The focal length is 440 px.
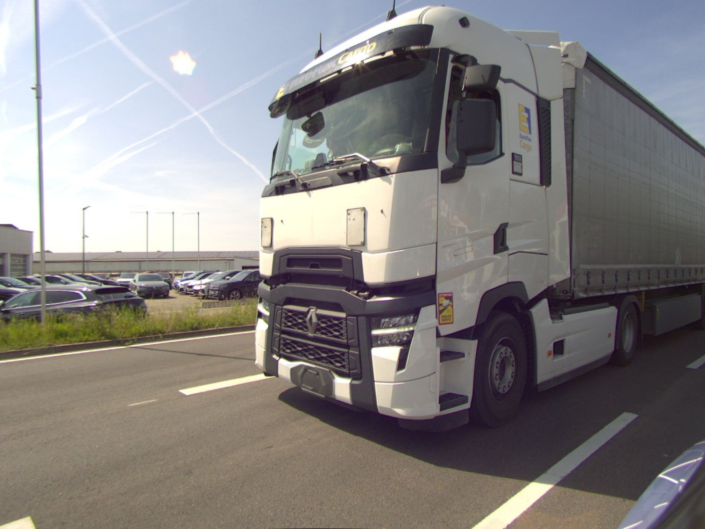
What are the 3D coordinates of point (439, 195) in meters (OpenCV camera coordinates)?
(0.68, -0.53, 3.49)

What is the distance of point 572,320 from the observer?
5.22 m

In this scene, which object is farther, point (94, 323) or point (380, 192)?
point (94, 323)

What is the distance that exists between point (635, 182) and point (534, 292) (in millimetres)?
3534

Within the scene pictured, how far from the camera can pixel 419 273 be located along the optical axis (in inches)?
136

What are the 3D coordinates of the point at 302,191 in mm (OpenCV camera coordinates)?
(-490, -694, 4260)

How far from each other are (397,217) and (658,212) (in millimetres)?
6144

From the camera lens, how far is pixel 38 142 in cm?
818

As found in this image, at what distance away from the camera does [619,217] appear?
624 centimetres

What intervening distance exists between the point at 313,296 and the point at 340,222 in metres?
0.74

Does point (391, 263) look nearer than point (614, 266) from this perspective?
Yes

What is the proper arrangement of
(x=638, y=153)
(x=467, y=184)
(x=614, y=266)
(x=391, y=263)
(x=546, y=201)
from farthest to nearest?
(x=638, y=153) → (x=614, y=266) → (x=546, y=201) → (x=467, y=184) → (x=391, y=263)

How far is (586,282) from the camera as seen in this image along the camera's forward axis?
556 cm

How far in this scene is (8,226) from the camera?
162 ft

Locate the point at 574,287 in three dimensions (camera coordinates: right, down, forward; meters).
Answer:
(2.59, 0.26, 5.32)

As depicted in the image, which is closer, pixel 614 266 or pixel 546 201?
pixel 546 201

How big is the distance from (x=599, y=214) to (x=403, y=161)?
3581 mm

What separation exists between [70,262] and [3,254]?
22849 millimetres

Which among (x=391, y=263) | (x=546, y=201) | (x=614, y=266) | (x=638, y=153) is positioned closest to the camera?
(x=391, y=263)

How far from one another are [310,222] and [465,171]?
4.79 feet

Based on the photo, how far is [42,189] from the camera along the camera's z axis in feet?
27.1

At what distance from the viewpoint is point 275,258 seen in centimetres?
458

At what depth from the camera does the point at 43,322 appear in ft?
24.3
